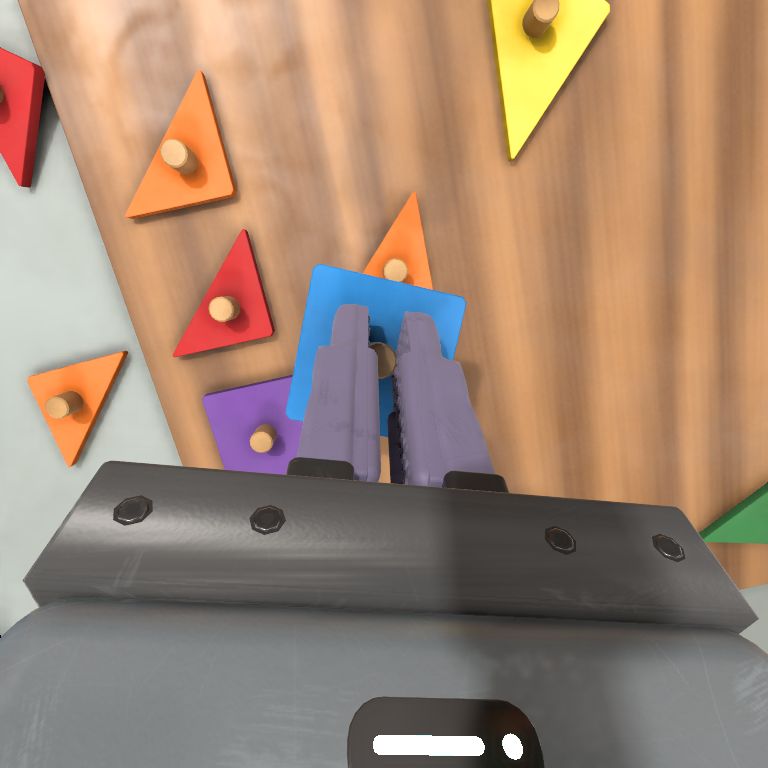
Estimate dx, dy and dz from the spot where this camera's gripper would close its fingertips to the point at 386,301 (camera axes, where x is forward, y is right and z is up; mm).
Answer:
(7, 2, 16)

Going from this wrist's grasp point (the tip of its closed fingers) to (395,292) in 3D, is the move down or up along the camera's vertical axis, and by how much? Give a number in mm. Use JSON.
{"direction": "up", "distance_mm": 20}

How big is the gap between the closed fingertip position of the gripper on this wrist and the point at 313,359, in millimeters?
27

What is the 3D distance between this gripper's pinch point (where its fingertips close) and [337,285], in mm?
27

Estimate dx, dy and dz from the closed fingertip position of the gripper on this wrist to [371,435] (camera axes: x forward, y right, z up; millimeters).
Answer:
(-60, -1, -26)

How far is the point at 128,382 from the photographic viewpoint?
24.9cm

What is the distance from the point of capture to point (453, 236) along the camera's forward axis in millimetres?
233

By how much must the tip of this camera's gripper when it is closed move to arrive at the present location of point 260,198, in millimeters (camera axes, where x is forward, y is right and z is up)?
(70, -63, 82)

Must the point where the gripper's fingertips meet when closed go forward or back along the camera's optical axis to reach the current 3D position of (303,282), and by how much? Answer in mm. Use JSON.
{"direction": "forward", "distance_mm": 81}

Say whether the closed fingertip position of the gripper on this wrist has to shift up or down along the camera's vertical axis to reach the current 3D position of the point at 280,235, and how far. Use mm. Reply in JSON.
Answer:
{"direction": "up", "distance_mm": 64}

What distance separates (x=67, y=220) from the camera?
0.227 metres

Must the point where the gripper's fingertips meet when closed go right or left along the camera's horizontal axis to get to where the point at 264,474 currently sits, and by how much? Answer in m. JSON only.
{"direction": "left", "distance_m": 0.017}

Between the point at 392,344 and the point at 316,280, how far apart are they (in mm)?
36

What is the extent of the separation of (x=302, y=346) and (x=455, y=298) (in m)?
0.060

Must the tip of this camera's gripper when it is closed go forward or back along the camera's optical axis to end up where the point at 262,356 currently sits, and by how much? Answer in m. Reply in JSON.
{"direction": "forward", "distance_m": 0.089}

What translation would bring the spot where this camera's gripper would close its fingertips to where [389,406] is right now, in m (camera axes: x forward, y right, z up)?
(0.012, 0.003, -0.023)

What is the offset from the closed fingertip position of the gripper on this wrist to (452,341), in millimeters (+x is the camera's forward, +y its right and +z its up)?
(11, 27, 2)

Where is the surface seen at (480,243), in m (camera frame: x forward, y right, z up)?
(0.235, 0.053, 0.077)

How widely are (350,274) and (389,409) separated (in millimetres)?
53

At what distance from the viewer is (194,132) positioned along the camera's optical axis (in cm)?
20.9
